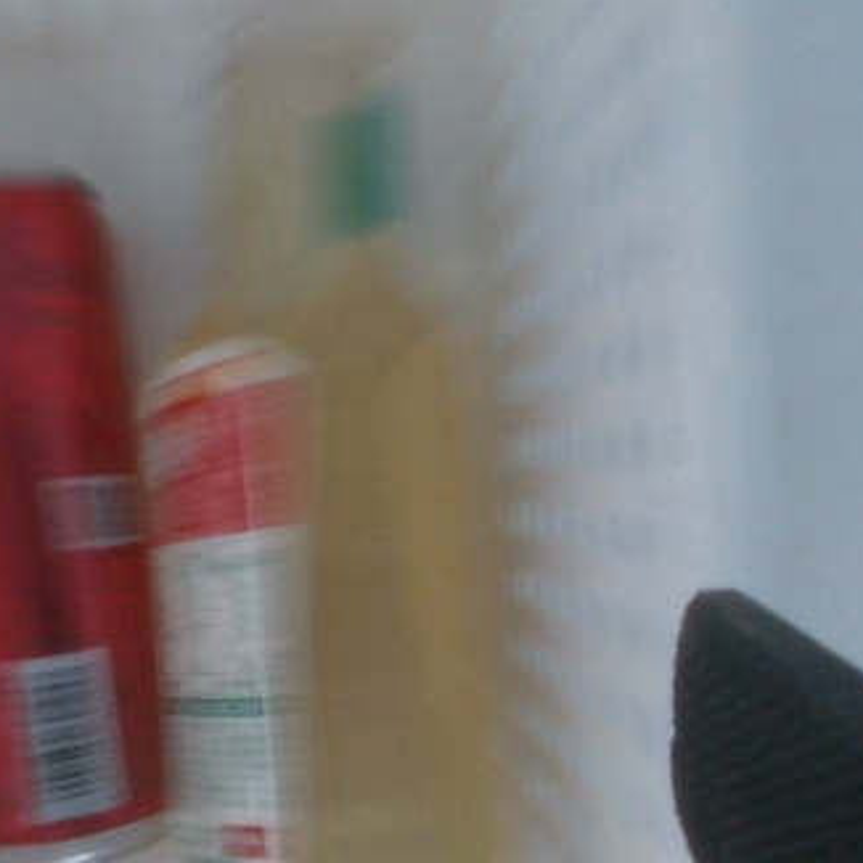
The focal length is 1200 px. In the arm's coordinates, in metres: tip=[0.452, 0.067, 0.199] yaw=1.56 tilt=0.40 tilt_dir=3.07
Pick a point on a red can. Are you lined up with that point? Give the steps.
Red can: at (3, 358)
Spot straight below the gripper: (277, 567)
Offset right in the picture ≈ -0.054 m
Offset up in the picture ≈ 0.044 m
Picture right, in the arm's axes = (cos(yaw), sin(yaw)) = (cos(1.56), sin(1.56)) = (0.011, 1.000)
Picture up, in the arm's axes = (-sin(yaw), cos(yaw)) = (-1.000, 0.011)
Move = offset right · picture right + offset up · picture up = -0.054 · (0.011, 1.000) + 0.044 · (-1.000, 0.011) = (-0.045, -0.054) m
New position = tip + move = (0.452, 0.067) + (-0.045, -0.054) = (0.407, 0.013) m
Distance to move = √((-0.045)² + (-0.054)²) = 0.070 m
Lined up (within 0.02 m)? 0.070 ≥ 0.02, so no
